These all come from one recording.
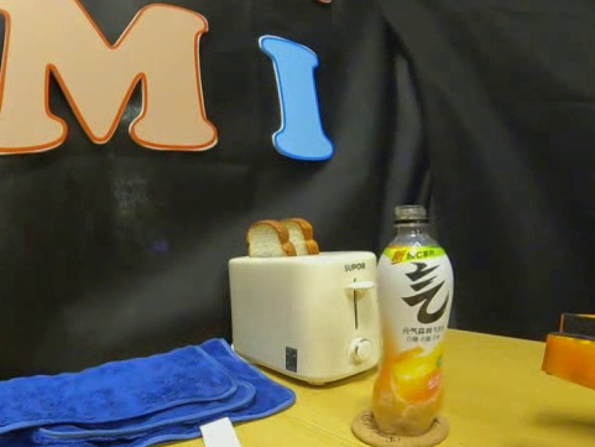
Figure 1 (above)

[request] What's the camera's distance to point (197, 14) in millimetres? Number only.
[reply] 620
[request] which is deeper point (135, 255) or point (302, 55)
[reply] point (302, 55)
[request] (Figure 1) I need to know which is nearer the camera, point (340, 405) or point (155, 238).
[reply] point (340, 405)
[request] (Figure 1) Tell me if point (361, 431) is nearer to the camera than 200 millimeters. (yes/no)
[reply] no
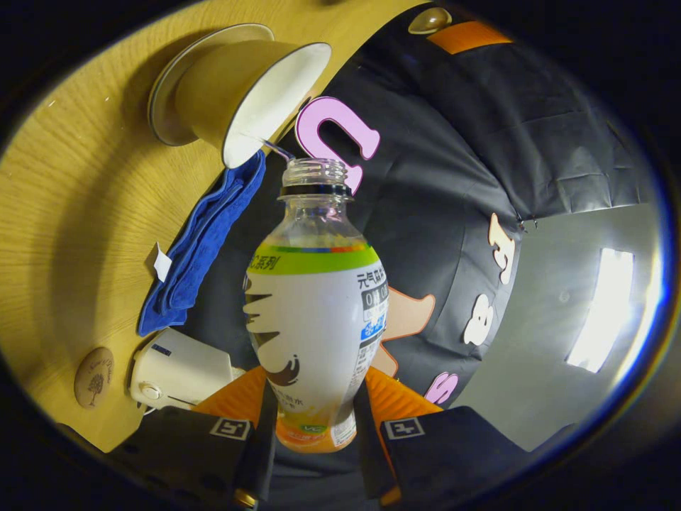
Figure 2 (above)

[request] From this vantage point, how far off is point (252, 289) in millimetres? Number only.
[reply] 74
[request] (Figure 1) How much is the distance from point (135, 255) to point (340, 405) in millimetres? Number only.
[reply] 346
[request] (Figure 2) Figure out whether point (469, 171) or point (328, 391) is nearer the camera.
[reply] point (328, 391)
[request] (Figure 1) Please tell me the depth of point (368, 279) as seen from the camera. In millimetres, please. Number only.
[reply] 467
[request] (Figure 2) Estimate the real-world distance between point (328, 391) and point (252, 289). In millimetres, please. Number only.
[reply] 56
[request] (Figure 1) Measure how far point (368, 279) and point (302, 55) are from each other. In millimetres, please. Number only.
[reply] 589
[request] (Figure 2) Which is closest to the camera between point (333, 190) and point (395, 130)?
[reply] point (333, 190)
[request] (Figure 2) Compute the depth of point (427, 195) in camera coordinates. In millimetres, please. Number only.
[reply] 608
